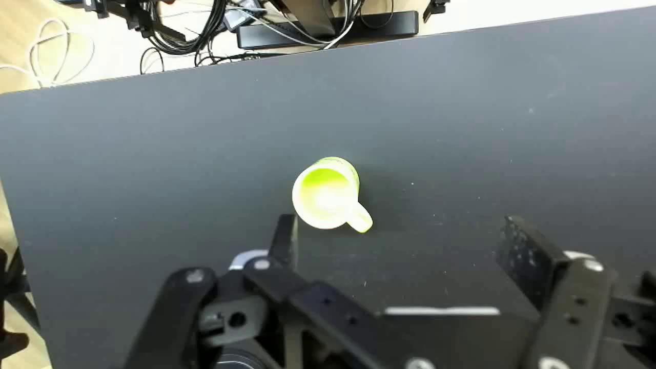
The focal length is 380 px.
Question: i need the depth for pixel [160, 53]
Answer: approx. 152.9 centimeters

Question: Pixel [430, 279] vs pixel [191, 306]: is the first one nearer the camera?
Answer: no

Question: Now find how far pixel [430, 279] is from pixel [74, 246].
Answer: approx. 60.8 centimeters

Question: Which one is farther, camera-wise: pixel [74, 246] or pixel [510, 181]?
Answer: pixel [74, 246]

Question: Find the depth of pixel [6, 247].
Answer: approx. 173.9 centimeters

